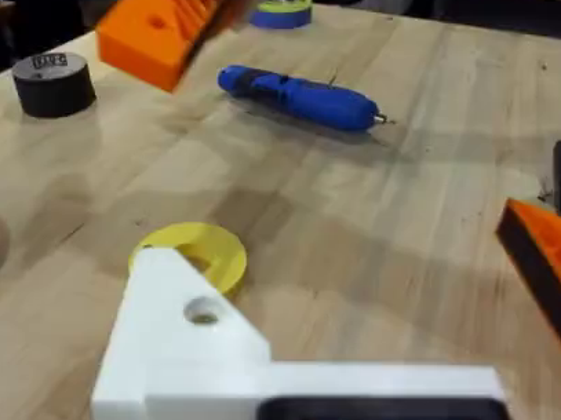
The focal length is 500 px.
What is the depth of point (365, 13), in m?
0.939
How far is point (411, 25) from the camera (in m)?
0.885
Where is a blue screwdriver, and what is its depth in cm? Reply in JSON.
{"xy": [334, 106], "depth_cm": 55.2}
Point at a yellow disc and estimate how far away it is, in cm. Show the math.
Pixel: (206, 243)
Endpoints: (144, 238), (245, 266)
Span in the image = √((245 − 144)² + (266 − 238)²) = 105 px
Actual span ≈ 8.5 cm
Depth = focal length × actual span ÷ span in the image = 500 × 8.5 ÷ 105 = 40.5 cm
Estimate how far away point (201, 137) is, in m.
0.560
